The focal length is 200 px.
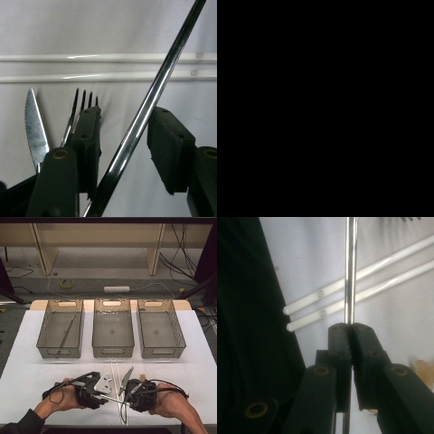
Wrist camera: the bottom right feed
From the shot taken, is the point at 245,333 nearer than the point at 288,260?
No

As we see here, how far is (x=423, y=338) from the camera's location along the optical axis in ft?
0.52

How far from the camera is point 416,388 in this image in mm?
59

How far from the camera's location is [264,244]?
158mm

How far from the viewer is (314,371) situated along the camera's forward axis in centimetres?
7.0

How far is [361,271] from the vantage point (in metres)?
0.16

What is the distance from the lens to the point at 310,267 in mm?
158

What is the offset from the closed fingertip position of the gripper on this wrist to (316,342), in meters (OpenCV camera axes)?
(-0.020, 0.007, 0.051)

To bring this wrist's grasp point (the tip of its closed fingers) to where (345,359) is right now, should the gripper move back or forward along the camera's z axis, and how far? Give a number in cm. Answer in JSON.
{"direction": "back", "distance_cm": 3.7}

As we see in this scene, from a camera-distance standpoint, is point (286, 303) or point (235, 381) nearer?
point (286, 303)

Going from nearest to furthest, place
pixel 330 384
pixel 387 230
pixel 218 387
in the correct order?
pixel 330 384
pixel 387 230
pixel 218 387

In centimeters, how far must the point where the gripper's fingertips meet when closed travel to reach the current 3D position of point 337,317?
5.1

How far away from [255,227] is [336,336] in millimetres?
125

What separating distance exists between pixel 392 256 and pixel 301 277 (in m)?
0.07

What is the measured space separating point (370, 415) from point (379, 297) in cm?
10.1

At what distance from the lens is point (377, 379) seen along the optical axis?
73 mm

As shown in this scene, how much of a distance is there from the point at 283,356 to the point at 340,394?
0.12m

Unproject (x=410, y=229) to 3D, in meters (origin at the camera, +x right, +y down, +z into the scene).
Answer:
(0.067, -0.076, 0.152)

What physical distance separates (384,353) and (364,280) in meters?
0.09

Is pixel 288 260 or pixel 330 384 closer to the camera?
pixel 330 384

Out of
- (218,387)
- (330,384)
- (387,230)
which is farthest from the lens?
(218,387)

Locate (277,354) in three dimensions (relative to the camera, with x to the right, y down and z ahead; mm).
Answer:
(-46, 28, 190)

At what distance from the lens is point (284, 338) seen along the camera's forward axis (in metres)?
0.18

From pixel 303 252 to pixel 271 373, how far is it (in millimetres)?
119

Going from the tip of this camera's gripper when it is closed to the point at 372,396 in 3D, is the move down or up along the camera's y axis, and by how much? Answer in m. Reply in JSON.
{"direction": "down", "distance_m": 0.021}

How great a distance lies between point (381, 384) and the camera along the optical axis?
0.232ft

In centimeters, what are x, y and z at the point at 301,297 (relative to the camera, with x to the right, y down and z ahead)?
(-1.9, -2.2, 16.0)
